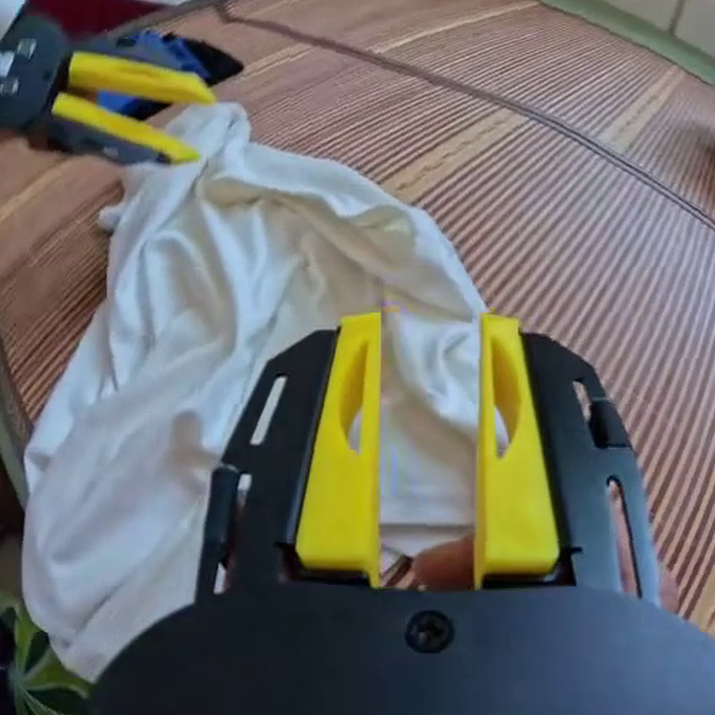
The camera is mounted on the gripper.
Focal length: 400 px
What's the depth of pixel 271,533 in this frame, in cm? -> Pixel 271,533 is at a depth of 6.8 centimetres.
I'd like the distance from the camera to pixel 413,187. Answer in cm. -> The z-distance from the camera to pixel 413,187 is 40.5 centimetres.
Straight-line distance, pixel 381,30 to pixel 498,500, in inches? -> distance from pixel 381,30 to pixel 498,500 is roughly 36.4 inches
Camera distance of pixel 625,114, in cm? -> The camera sees pixel 625,114 at a depth of 49.3 centimetres.
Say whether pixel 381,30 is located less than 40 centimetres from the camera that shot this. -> No
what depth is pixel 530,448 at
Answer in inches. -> Looking through the camera, pixel 530,448 is about 2.9 inches away.
